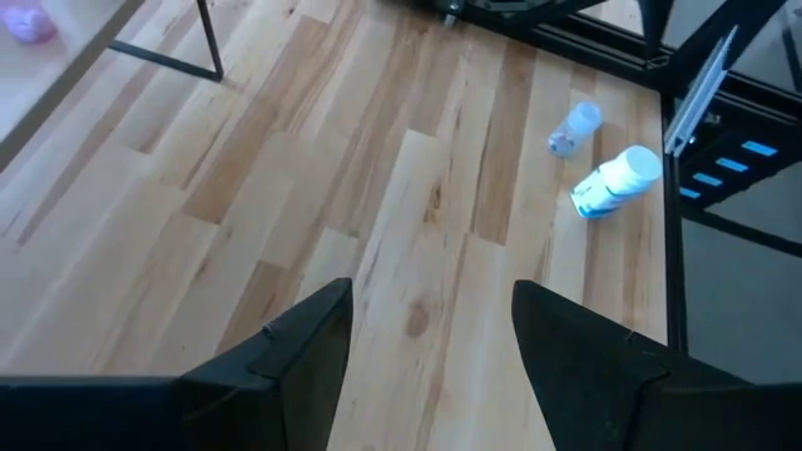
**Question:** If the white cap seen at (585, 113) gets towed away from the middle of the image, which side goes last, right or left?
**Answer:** Left.

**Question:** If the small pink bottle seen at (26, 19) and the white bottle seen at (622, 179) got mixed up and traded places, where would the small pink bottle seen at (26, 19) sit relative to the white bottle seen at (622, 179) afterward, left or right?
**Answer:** Right.

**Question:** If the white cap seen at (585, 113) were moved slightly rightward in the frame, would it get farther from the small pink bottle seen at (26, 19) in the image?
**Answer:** Yes.

